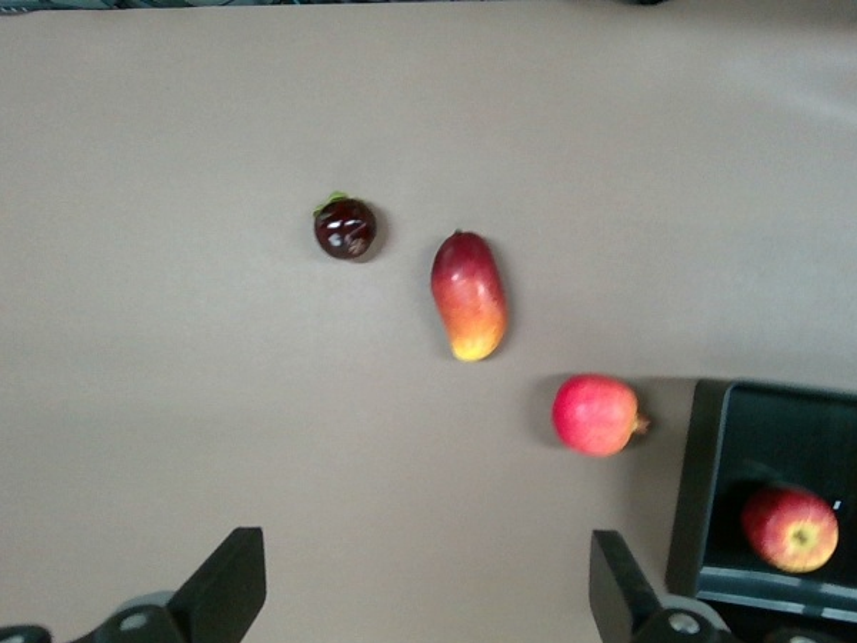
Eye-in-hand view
Only counting the approach direction, the apple located at x=789, y=522 is forward of the fingertip plane by 12.1 inches.
The lateral move that lines the hand up with the apple located at x=789, y=522 is 11.6 inches right.
